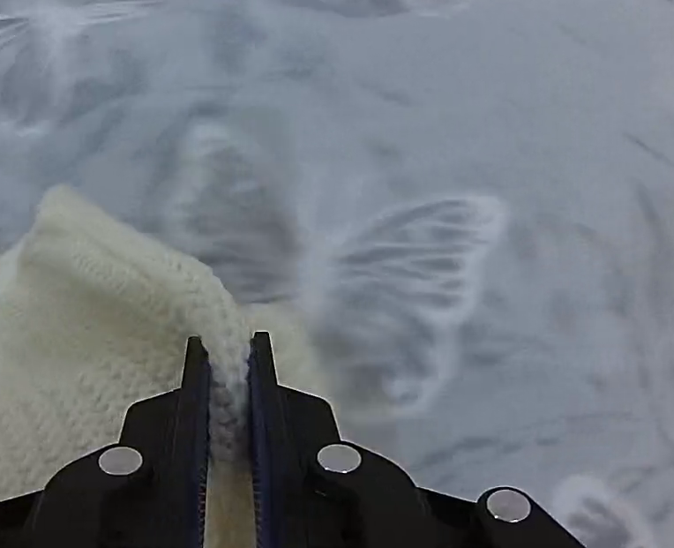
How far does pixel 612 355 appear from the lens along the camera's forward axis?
0.158 metres

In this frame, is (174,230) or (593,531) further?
(174,230)

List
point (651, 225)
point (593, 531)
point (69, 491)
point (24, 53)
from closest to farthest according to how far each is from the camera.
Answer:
point (69, 491), point (593, 531), point (651, 225), point (24, 53)

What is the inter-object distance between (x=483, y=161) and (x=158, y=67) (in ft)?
0.419

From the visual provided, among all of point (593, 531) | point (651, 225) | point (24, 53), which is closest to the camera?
point (593, 531)

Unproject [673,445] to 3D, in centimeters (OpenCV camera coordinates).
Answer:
(11.1, 5.6, 14.7)

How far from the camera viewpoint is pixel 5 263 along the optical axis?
0.163 meters

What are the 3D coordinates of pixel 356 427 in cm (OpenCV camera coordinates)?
(0.7, 4.4, 15.6)

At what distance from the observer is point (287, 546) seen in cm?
7.0

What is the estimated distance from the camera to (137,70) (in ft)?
0.647

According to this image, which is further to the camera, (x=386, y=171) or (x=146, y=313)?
(x=386, y=171)

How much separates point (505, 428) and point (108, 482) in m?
0.118

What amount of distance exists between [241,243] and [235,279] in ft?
0.040

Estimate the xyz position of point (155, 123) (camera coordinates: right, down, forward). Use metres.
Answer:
(-0.066, -0.055, 0.189)

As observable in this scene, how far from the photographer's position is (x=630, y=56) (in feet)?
0.617

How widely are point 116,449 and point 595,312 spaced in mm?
144

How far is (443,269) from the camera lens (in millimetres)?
169

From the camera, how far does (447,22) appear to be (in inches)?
7.72

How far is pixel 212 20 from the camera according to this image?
202mm

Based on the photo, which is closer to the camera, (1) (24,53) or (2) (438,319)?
(2) (438,319)

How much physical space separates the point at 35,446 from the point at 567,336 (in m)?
0.164

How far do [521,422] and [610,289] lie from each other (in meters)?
0.051

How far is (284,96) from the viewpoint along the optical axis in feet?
0.622
